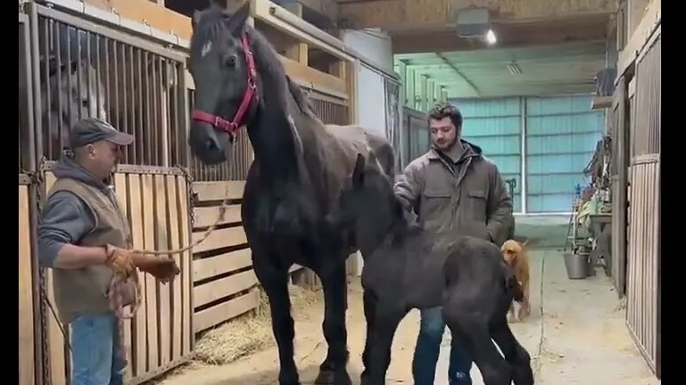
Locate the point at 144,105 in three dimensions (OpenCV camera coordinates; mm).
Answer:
(-1012, -441, 4087)

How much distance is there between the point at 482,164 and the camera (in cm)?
324

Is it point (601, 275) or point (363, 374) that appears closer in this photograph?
point (363, 374)

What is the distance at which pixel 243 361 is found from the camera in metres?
4.39

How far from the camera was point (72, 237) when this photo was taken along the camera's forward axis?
232cm

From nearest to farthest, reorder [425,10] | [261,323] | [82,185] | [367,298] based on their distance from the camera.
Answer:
[82,185] → [367,298] → [261,323] → [425,10]

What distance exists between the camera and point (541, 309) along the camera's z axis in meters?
5.81

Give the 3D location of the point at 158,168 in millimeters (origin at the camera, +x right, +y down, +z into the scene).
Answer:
(-930, -118, 4030)

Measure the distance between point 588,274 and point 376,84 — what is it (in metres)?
2.73

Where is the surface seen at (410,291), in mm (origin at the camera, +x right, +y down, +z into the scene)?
(230, 337, 2689)

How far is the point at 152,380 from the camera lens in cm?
395

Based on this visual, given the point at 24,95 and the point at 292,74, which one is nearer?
the point at 24,95

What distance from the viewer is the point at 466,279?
2.63 m

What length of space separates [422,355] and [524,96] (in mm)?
16811

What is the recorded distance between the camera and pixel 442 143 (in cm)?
320

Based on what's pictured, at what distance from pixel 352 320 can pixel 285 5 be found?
8.84ft

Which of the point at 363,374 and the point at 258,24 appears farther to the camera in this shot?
the point at 258,24

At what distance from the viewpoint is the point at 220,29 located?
2796 millimetres

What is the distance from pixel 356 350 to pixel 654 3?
2.43 m

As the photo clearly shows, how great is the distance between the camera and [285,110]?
3.08 meters

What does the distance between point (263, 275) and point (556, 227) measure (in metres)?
11.2

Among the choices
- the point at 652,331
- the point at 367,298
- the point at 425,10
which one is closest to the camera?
the point at 367,298

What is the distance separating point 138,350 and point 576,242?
526 cm
